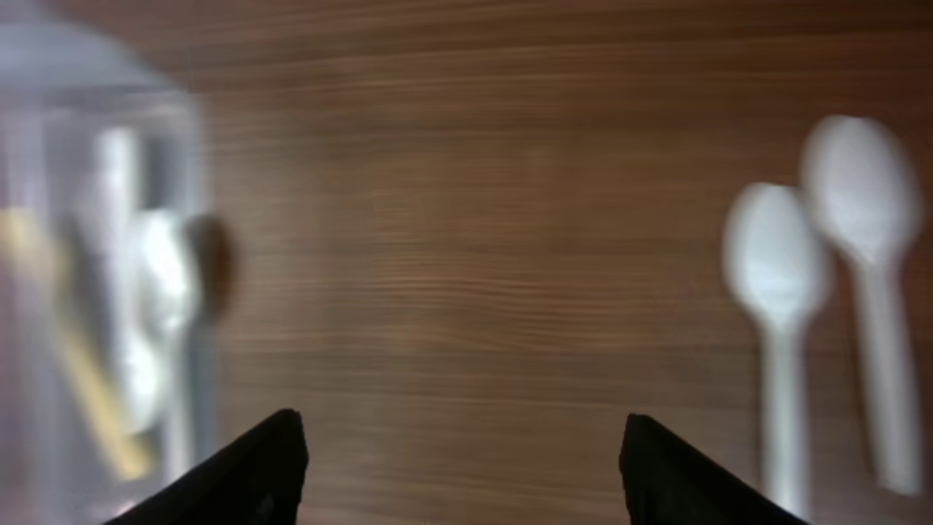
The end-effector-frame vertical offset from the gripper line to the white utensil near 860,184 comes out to 1.6 centimetres up.
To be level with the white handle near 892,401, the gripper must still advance 9.4 centimetres.
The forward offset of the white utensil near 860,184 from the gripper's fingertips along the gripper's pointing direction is 13.3 centimetres.
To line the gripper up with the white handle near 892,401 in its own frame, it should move 19.2 centimetres to the right and 7.3 centimetres down.
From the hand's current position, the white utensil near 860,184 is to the right.
